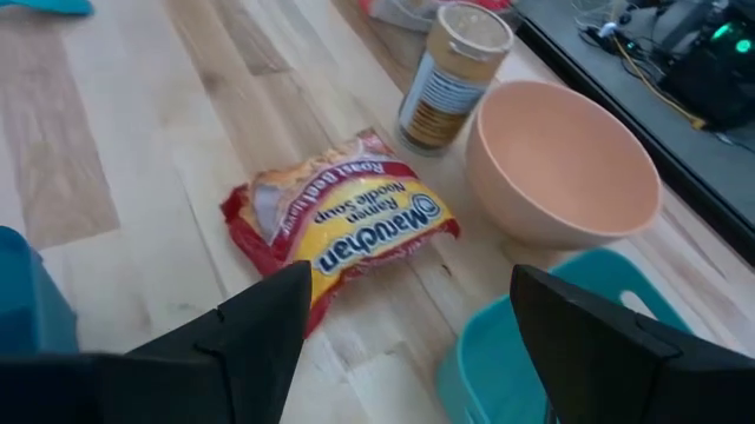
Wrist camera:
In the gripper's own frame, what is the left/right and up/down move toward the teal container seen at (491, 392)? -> right: 0.06m / down: 0.14m
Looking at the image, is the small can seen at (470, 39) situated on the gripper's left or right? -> right
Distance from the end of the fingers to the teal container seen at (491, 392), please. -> 0.18m
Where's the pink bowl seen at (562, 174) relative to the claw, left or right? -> right
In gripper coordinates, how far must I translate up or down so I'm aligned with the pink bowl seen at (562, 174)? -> down: 0.03m
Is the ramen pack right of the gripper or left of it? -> left
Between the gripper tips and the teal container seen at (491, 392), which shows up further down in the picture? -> the teal container seen at (491, 392)
